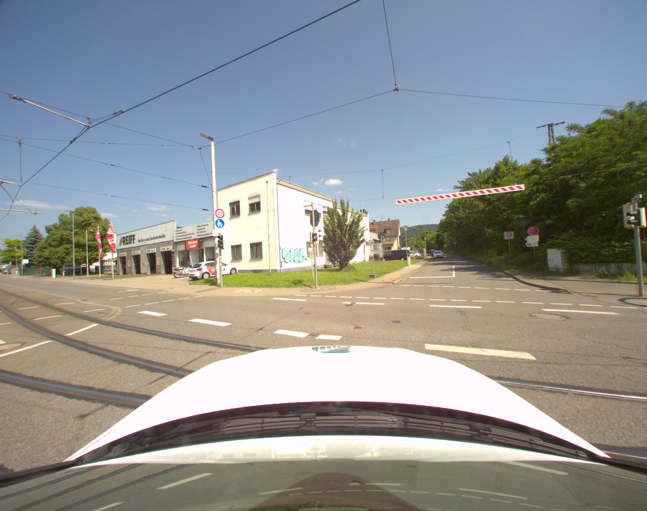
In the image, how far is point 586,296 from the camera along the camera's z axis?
8.47 m

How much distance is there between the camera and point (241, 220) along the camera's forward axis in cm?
2329

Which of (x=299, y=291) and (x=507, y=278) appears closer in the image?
(x=299, y=291)

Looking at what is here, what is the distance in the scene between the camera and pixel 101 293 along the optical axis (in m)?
15.7

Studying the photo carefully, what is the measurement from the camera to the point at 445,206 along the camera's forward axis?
6595 centimetres

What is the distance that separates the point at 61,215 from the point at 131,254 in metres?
28.8

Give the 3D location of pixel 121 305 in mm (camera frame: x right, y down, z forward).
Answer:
(-8779, 2149, 10314)

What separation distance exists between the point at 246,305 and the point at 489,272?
1652 centimetres

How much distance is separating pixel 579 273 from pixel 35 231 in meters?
101

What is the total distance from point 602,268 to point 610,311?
789cm

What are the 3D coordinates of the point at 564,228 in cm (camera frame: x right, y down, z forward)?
(1504, -158, 1543)

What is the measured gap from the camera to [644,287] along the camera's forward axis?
904 centimetres

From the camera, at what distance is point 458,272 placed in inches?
693

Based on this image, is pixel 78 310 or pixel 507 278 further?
pixel 507 278

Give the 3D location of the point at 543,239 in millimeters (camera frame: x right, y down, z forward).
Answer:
(14829, -982, 16672)

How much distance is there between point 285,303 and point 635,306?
10.5 metres

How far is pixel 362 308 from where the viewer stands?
7.61 m

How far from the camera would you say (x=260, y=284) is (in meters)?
14.0

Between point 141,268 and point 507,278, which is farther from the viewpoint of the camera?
point 141,268

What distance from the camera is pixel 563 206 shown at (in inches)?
608

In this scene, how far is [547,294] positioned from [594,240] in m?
7.79

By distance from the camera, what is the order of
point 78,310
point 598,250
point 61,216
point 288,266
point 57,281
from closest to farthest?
point 78,310, point 598,250, point 288,266, point 57,281, point 61,216

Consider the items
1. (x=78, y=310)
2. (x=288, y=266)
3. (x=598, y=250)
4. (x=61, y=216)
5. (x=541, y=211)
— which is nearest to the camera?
(x=78, y=310)
